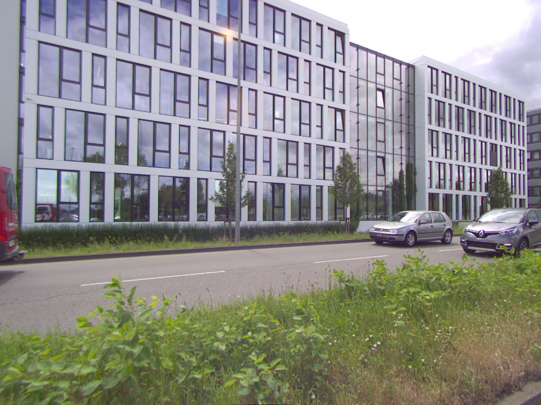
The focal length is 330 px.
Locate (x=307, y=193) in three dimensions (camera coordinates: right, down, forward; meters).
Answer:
(3.17, -0.70, 28.74)

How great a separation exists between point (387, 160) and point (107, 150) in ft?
92.1

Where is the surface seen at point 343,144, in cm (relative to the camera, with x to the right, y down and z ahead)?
(687, -521, 3130)

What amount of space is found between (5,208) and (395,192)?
36373 mm

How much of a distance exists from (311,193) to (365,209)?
328 inches

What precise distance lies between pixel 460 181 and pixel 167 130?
36591mm

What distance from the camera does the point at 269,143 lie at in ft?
88.9

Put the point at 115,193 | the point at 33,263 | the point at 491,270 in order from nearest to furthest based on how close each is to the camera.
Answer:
the point at 491,270 < the point at 33,263 < the point at 115,193

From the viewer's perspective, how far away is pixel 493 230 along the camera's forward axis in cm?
1097

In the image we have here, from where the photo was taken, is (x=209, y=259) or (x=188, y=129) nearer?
(x=209, y=259)

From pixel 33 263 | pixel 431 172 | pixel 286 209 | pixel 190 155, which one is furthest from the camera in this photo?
pixel 431 172

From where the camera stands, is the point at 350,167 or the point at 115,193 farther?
the point at 350,167

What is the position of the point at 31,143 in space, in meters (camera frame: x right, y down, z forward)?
(-13.46, -3.18, 18.67)

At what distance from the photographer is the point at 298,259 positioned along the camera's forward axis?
30.3 feet

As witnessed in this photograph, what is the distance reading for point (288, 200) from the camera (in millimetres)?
27808

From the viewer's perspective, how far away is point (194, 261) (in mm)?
8963

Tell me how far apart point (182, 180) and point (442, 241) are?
2002 cm

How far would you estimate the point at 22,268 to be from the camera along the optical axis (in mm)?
7561

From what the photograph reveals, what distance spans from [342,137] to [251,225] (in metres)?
13.0

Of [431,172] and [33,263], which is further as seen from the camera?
[431,172]

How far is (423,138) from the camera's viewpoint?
3775 cm

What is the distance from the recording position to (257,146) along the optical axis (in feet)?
86.5

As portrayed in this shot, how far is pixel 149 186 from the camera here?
22.0 m
